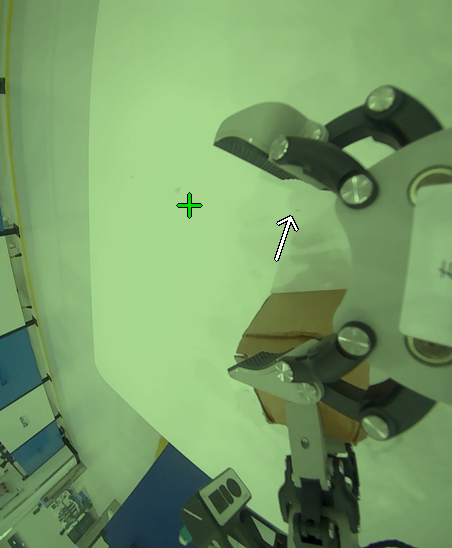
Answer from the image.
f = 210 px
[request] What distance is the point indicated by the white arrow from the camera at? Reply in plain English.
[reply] 194 mm.
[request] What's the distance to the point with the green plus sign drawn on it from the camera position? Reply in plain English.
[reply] It's about 248 mm away.
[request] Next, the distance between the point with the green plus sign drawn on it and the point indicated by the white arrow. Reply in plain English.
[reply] Around 119 mm, point to point.
